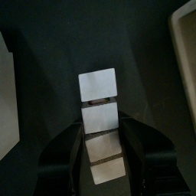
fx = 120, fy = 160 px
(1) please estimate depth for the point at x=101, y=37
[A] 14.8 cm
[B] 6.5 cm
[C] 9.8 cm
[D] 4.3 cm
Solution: [A]
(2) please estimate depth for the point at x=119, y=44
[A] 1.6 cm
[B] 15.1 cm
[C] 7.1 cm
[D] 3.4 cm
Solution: [B]
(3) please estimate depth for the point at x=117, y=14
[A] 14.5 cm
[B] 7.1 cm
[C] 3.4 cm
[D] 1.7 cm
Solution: [A]
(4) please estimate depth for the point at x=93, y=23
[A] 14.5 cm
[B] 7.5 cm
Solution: [A]
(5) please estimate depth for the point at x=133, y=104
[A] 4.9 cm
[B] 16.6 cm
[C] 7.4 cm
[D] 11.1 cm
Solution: [B]
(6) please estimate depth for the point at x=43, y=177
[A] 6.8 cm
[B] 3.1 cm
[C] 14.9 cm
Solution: [A]
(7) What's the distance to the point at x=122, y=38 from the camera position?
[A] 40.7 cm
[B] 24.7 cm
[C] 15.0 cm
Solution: [C]
